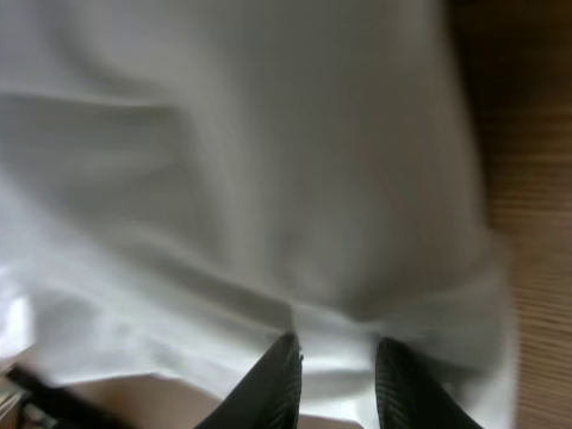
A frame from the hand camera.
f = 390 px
[request] Does the white fabric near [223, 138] lie closer than 0.03 m to the tips of the claw? (Y/N)
[reply] N
